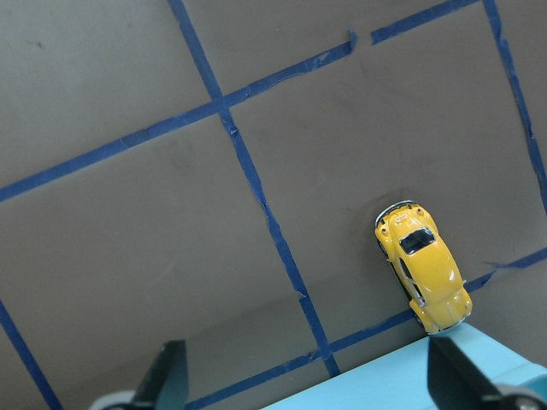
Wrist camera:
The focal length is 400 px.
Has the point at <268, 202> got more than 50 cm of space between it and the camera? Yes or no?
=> no
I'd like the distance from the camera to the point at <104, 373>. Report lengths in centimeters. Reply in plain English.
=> Looking through the camera, the point at <104, 373> is about 32.1 cm away.
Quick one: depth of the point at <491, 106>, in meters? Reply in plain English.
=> From where the picture was taken, the point at <491, 106> is about 0.302 m away.
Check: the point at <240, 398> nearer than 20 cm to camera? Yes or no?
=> no
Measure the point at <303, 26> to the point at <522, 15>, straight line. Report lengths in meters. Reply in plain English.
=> As the crow flies, the point at <303, 26> to the point at <522, 15> is 0.164 m.
